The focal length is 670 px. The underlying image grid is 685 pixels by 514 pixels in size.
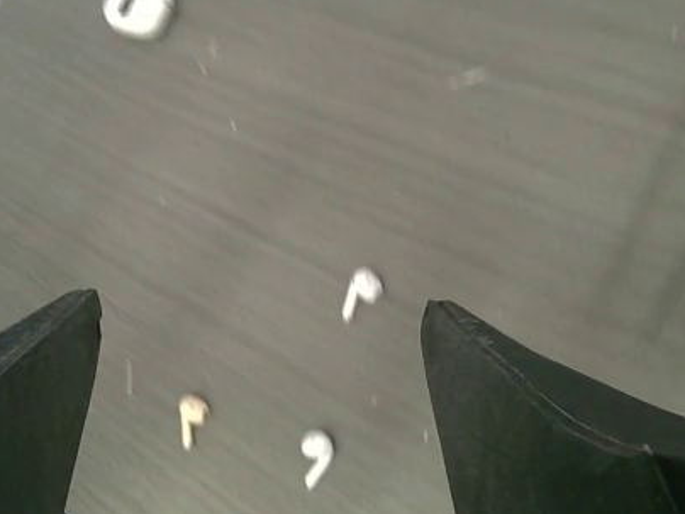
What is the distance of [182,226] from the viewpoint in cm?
45.1

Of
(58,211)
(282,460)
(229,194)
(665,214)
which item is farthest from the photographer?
(58,211)

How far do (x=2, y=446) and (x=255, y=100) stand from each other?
387 mm

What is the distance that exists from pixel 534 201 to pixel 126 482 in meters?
0.308

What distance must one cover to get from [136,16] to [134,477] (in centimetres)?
32.9

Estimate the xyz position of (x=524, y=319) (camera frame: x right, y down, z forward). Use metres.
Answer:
(0.098, 0.034, 0.375)

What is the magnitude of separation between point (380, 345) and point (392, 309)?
22mm

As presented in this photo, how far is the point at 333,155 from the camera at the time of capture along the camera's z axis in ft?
1.410

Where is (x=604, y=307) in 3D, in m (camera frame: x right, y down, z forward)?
(0.137, 0.026, 0.366)

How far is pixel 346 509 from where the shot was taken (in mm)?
381

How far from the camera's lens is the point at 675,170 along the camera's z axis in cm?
37.0

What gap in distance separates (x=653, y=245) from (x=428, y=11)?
7.79 inches

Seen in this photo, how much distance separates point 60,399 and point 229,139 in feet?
1.157

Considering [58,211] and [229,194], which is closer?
[229,194]

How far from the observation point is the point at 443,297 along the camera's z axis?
39.1 cm

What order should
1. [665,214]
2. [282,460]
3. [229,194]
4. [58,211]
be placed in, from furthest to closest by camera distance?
[58,211] → [229,194] → [282,460] → [665,214]

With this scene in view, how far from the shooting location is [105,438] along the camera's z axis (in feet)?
1.422

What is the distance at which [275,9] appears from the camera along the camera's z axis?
0.467m

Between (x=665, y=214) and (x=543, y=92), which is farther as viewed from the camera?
(x=543, y=92)

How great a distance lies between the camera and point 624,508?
0.230ft

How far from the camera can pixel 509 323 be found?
1.238ft

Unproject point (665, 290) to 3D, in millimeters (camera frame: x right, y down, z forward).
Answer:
(165, 17, 359)

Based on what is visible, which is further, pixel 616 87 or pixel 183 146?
pixel 183 146
